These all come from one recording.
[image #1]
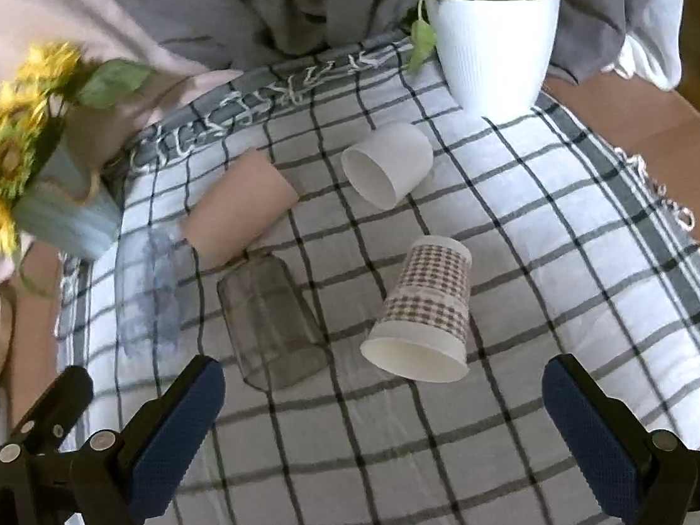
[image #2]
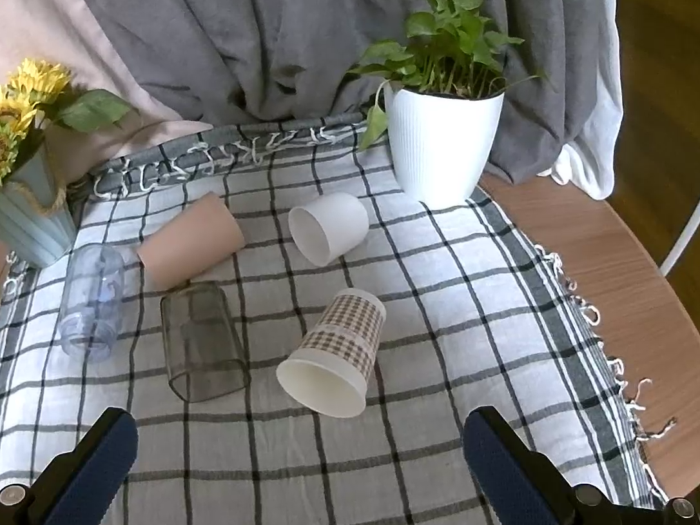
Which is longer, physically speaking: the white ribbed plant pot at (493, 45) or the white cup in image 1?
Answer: The white ribbed plant pot.
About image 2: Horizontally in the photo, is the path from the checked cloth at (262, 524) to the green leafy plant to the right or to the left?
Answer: Right.
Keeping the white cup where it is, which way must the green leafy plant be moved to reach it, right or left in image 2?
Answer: Left.
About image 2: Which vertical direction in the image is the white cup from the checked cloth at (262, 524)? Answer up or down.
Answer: Up.
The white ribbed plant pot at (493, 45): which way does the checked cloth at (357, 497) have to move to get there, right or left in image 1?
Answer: Right.
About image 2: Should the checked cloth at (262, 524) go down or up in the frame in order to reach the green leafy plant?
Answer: Up.
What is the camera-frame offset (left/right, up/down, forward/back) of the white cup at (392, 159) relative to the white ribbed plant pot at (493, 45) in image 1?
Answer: 96 mm left, 115 mm down and 7 mm forward.
